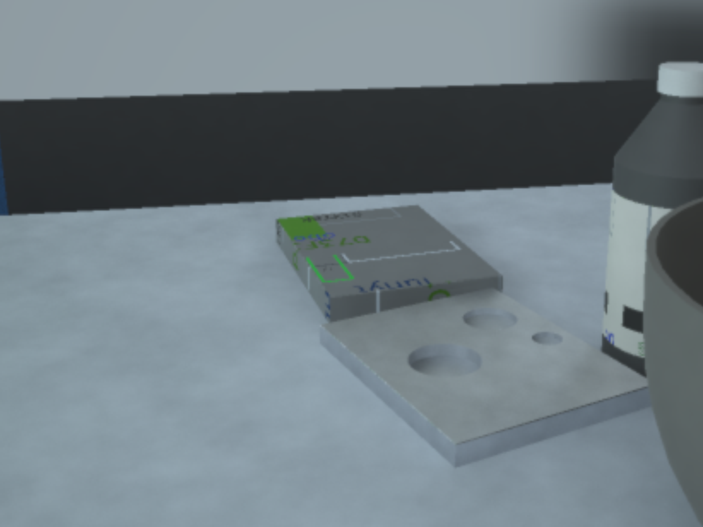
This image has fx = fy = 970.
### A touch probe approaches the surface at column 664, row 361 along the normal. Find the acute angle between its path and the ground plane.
4 deg.

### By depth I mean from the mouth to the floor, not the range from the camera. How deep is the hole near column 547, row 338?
0.003 m.

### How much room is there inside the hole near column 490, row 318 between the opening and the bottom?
0.004 m.

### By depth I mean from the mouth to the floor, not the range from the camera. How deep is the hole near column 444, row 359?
0.007 m.

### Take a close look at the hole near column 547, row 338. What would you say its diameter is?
0.017 m.

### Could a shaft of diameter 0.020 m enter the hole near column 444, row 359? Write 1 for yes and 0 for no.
1

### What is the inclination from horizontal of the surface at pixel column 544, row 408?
2 deg.

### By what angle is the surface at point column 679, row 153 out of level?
56 deg.

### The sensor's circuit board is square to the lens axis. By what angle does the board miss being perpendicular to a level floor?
21 deg.

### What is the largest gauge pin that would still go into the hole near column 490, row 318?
0.032 m.

